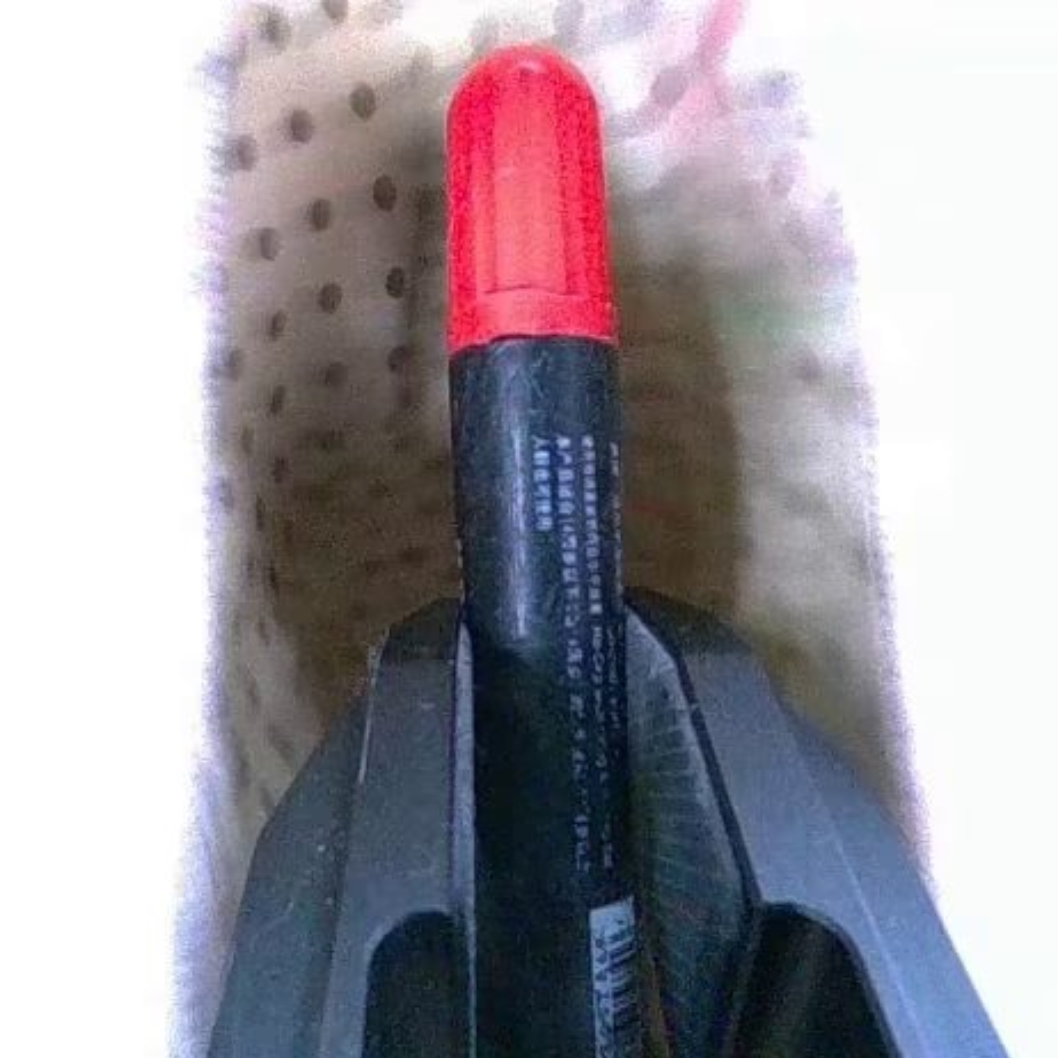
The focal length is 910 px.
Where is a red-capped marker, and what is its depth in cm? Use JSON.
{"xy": [530, 207], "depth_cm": 8.9}
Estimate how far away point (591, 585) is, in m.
0.086
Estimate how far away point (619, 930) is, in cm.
8.4
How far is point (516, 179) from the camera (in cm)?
8.9
